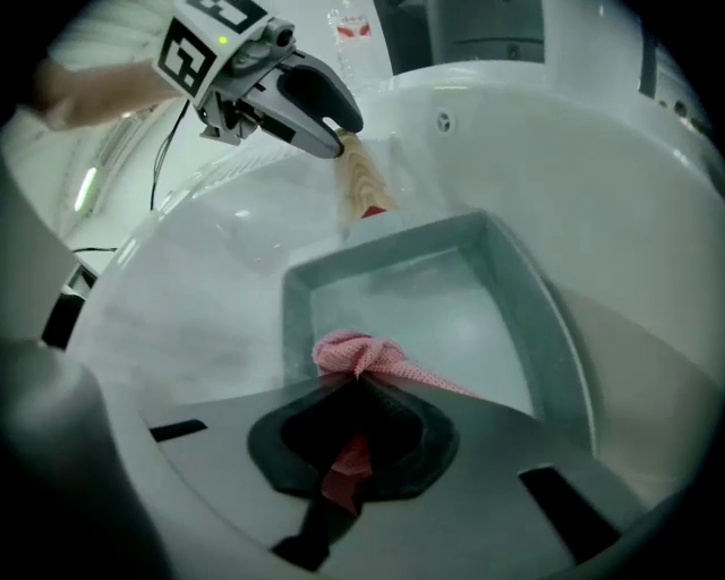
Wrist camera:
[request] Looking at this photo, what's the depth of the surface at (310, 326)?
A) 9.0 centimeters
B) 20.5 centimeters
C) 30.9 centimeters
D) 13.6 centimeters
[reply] D) 13.6 centimeters
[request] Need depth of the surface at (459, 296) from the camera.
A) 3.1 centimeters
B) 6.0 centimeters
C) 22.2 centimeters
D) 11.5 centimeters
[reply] D) 11.5 centimeters
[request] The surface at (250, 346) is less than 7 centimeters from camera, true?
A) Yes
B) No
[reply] B) No
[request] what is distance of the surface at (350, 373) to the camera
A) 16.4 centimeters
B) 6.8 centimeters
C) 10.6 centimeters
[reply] C) 10.6 centimeters
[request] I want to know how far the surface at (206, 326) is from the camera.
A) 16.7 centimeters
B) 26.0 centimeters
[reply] A) 16.7 centimeters
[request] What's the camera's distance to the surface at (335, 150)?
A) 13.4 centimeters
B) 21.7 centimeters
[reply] A) 13.4 centimeters
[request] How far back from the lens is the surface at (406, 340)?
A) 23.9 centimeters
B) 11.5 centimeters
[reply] B) 11.5 centimeters
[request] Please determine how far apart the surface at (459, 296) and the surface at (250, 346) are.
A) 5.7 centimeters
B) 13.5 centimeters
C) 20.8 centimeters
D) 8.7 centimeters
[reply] C) 20.8 centimeters
